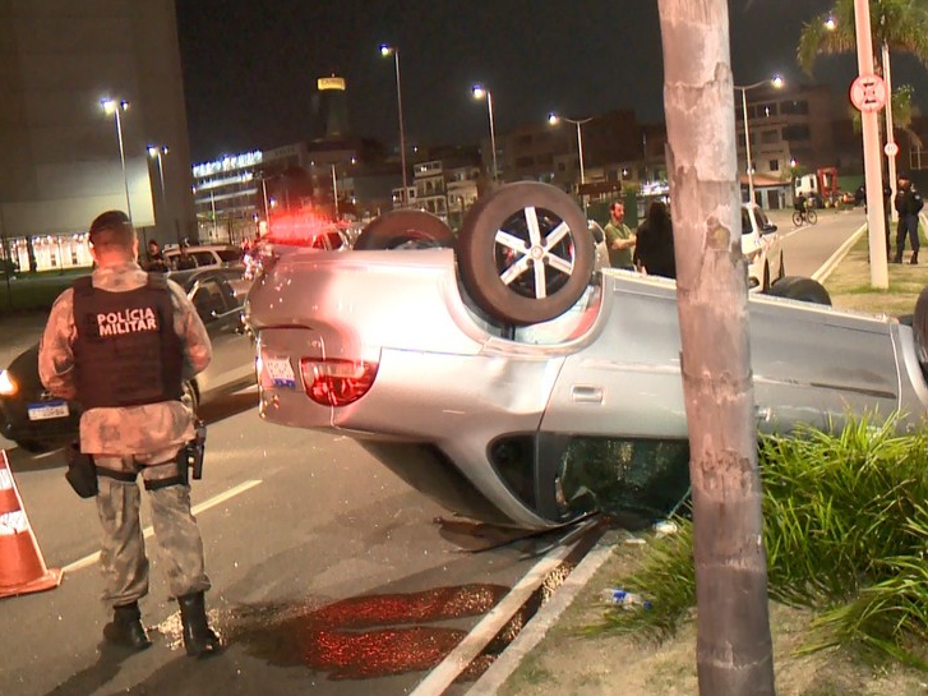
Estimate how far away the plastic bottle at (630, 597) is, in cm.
641.2
